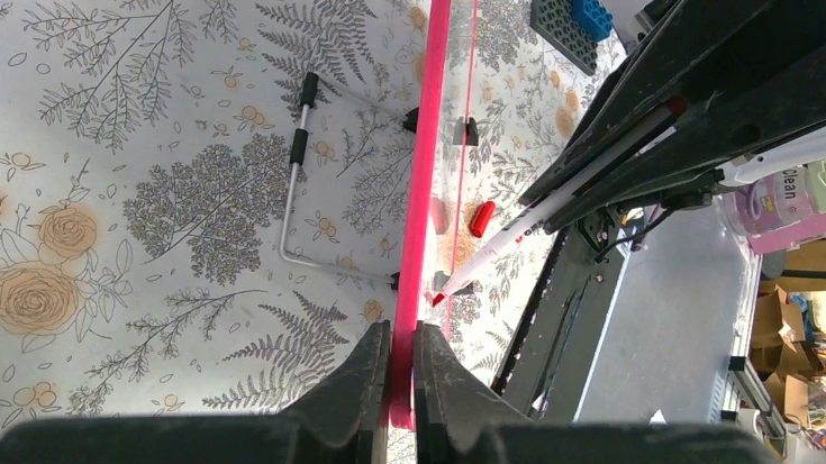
> Left or right: where is the marker at x=536, y=214 relative to the jaws?
right
> How far forward along the gripper's axis does the marker at x=536, y=214 sit relative to the gripper's fingertips?
about 6.7 centimetres
